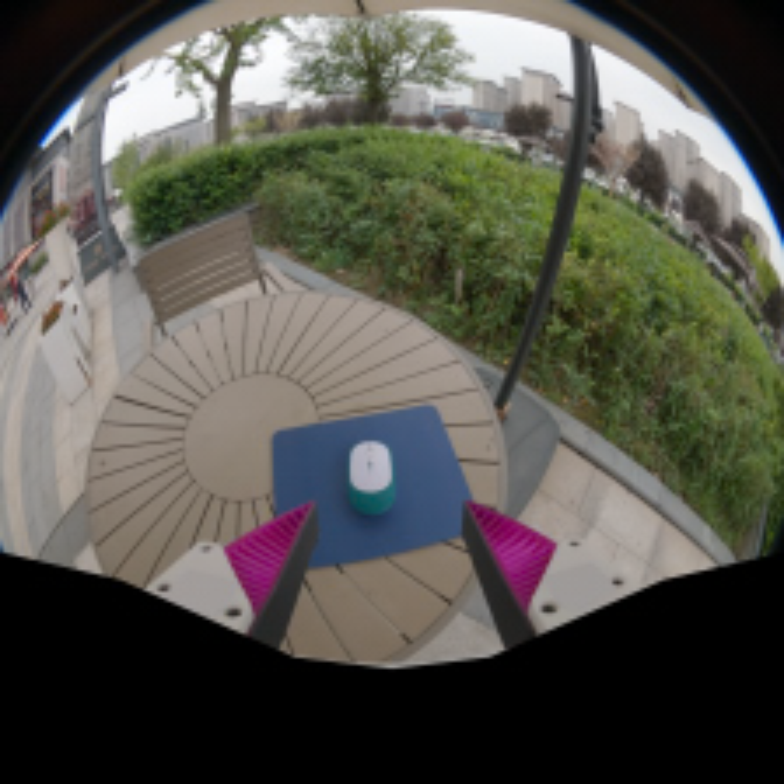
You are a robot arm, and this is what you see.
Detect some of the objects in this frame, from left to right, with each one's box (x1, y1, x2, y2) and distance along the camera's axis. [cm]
1. wooden chair: [136, 206, 266, 336]; 86.4 cm
2. blue mat: [273, 406, 472, 567]; 41.2 cm
3. teal and white mouse: [350, 441, 396, 514]; 35.1 cm

